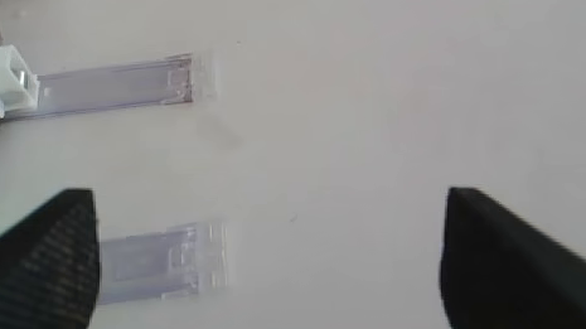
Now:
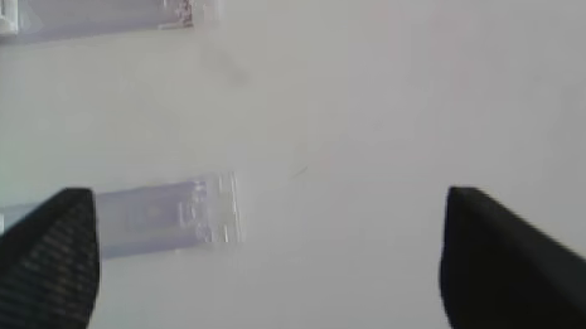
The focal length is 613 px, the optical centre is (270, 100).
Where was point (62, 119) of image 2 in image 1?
[65, 178]
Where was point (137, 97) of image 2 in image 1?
[137, 159]
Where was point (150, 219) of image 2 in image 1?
[140, 267]
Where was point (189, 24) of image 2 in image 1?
[189, 100]
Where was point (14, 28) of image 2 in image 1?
[33, 104]
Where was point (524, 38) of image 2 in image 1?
[492, 104]
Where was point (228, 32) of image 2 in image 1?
[224, 105]
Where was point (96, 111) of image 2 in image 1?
[98, 171]
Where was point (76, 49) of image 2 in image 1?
[86, 122]
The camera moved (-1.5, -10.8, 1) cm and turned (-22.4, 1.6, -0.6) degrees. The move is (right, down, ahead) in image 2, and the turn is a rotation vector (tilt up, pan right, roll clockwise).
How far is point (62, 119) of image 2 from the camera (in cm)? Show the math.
Same point in image 1: (65, 178)
Lens distortion: small
Without the rotation = (65, 178) rotated by (22.4, -1.6, 0.6) degrees = (40, -69)
Shift in y = -69 - 119 = -188 px
Pixels from centre = -69 - 100 = -169 px
Depth = (focal length * move down - pixels from centre * move ahead) / shift = (613 * (-10.8) - (-169) * 1) / (-188) = (-6620.4 - (-169)) / (-188) = -6451.4 / (-188) = 34.3 cm
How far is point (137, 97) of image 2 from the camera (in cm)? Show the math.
Same point in image 1: (137, 159)
Lens distortion: small
Without the rotation = (137, 159) rotated by (22.4, -1.6, 0.6) degrees = (114, -88)
Shift in y = -88 - 97 = -185 px
Pixels from centre = -88 - 100 = -188 px
Depth = (focal length * move down - pixels from centre * move ahead) / shift = (613 * (-10.8) - (-188) * 1) / (-185) = (-6620.4 - (-188)) / (-185) = -6432.4 / (-185) = 34.8 cm
